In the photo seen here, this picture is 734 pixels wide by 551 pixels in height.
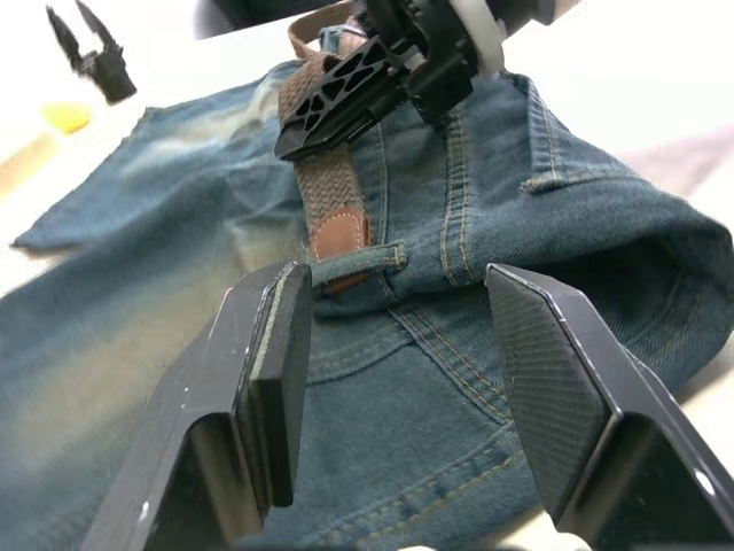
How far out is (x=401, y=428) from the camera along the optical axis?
0.151 meters

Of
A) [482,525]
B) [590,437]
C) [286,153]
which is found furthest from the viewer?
[286,153]

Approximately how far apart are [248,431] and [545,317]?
5.0cm

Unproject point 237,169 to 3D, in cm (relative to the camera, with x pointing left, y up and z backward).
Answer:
(9.0, 7.4, -31.9)

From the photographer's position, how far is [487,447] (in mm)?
140

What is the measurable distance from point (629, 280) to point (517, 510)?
96 millimetres

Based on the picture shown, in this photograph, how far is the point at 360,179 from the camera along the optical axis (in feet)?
0.830

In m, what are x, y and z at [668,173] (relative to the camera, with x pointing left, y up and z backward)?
(-0.146, 0.048, -0.213)

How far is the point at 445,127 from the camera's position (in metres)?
0.257

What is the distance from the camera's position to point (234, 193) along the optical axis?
30.7 centimetres

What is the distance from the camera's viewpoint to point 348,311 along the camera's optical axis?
20.2 centimetres

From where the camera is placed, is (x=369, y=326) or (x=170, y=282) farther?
(x=170, y=282)

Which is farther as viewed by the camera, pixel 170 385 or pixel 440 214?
pixel 440 214

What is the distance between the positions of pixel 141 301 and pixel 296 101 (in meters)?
0.142

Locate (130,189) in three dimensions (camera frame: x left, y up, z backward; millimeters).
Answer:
(203, 72, -386)

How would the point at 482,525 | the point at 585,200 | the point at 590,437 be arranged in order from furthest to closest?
the point at 585,200
the point at 482,525
the point at 590,437

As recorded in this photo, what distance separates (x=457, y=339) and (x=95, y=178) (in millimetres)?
413

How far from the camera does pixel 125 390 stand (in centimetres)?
20.2

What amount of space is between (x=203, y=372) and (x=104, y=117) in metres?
0.696

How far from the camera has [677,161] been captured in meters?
0.217

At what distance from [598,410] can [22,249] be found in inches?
17.07

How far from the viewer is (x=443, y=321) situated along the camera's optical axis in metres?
0.181

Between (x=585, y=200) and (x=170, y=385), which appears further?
(x=585, y=200)
